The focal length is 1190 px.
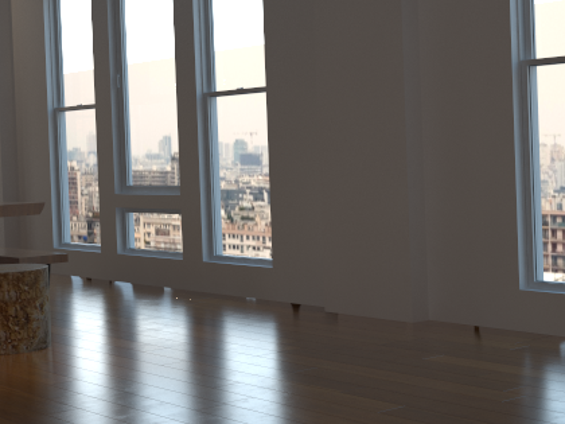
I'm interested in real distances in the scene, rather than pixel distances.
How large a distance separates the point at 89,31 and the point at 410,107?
3.69 meters

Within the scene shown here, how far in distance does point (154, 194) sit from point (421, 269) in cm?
264

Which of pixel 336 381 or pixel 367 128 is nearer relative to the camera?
pixel 336 381

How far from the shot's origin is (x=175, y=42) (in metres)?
8.12

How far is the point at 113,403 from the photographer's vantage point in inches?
181

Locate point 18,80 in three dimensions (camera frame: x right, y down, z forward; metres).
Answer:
(-2.22, -1.11, 9.91)

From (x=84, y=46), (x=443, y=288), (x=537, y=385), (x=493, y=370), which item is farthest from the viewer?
(x=84, y=46)

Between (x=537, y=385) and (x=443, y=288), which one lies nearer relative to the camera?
(x=537, y=385)

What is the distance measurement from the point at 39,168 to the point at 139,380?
500cm

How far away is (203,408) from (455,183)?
2.34 m

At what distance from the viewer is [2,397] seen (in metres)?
4.75

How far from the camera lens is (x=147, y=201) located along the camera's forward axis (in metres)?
8.51

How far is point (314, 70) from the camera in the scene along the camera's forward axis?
7.05m

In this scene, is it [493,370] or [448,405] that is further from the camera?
[493,370]

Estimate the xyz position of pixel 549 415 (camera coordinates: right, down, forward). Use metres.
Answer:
(0.92, 0.70, 4.19)

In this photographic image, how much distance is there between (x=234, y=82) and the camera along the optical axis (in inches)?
308

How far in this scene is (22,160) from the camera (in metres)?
9.94

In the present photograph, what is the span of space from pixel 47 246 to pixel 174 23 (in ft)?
8.27

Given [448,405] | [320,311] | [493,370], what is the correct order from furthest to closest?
1. [320,311]
2. [493,370]
3. [448,405]

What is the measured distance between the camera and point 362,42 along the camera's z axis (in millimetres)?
6541

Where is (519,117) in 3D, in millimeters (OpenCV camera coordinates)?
(1176, -469, 5969)

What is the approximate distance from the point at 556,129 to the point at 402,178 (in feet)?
2.94

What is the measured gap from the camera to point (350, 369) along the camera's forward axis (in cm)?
513
